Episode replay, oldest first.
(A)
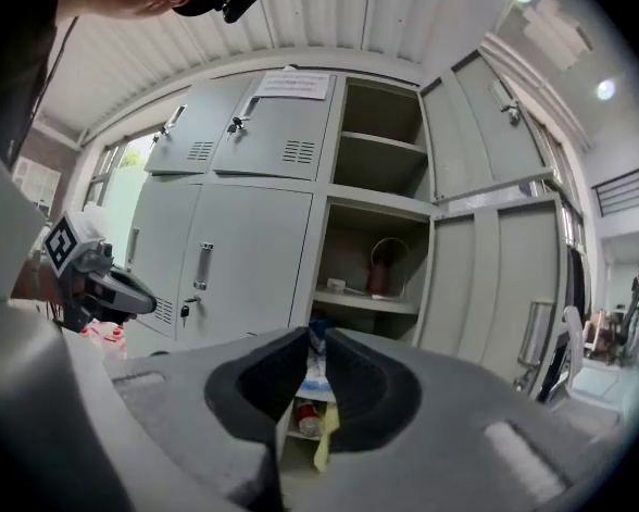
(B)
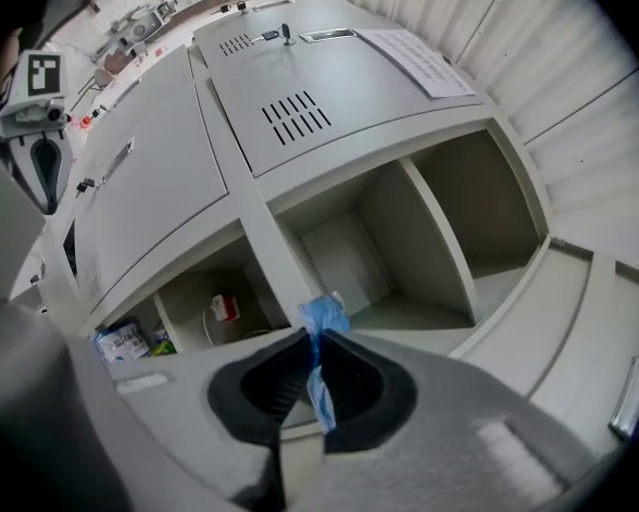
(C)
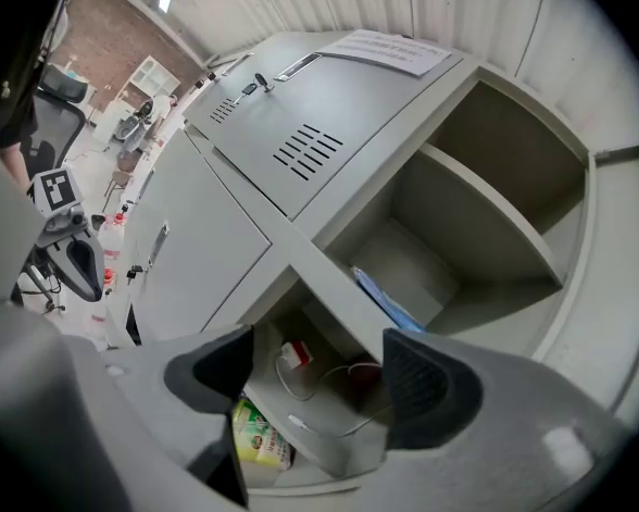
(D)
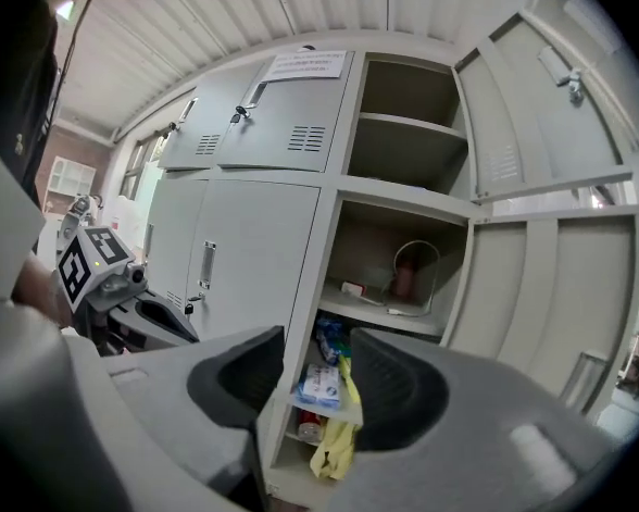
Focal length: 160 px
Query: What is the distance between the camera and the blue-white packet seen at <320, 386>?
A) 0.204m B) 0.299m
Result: B
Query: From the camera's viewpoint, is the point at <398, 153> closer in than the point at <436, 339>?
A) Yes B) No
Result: B
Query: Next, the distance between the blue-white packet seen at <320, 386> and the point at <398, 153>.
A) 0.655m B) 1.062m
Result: A
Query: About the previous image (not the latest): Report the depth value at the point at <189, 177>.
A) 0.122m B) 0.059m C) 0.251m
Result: C
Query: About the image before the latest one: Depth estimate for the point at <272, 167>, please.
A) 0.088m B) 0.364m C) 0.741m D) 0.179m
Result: D
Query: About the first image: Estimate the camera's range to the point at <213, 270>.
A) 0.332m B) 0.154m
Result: A
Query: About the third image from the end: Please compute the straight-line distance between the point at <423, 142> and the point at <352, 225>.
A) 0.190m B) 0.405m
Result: B
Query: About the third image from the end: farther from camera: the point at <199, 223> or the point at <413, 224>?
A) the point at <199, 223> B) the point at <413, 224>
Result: B
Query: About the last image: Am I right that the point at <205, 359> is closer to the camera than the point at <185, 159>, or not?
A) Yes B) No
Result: A
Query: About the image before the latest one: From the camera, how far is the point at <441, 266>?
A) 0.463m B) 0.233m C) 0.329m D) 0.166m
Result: A
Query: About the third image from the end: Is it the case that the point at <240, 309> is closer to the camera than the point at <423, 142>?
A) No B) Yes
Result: A
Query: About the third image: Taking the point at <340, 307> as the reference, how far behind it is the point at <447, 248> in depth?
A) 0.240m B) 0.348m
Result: A
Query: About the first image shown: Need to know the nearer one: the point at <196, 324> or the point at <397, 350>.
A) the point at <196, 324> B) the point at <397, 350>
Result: B
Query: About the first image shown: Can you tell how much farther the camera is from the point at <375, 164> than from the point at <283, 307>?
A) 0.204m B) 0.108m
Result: A
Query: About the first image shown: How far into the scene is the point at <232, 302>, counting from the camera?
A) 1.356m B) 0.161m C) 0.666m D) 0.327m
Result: D
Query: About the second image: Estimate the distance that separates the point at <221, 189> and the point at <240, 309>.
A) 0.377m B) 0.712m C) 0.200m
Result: A
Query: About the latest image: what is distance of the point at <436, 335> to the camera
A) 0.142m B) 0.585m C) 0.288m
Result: C
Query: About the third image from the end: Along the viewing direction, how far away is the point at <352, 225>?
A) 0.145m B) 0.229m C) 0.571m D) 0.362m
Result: C
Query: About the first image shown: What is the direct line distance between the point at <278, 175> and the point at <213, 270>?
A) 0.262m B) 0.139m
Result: A
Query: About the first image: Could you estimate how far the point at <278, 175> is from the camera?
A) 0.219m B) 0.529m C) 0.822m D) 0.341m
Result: D
